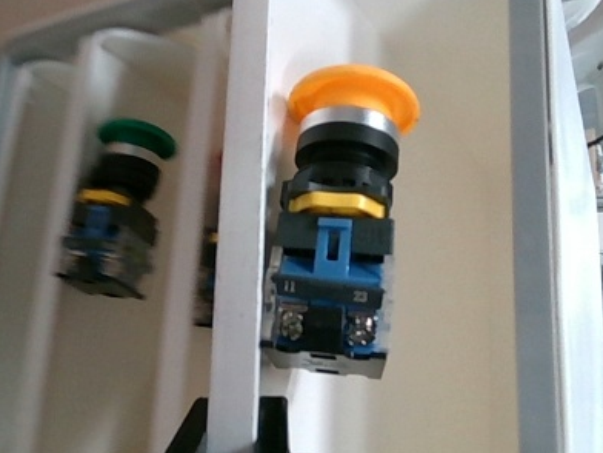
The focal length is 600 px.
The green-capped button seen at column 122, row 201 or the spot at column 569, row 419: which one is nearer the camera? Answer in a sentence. Comparing how far the green-capped button seen at column 122, row 201 and the spot at column 569, row 419 are from the camera, the nearer is the spot at column 569, row 419.
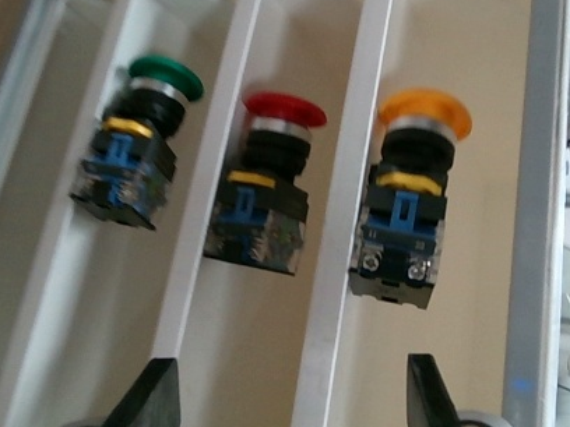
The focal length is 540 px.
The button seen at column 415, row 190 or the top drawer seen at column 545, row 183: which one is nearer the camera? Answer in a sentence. Comparing how far the button seen at column 415, row 190 and the top drawer seen at column 545, row 183 are from the camera, the nearer is the top drawer.
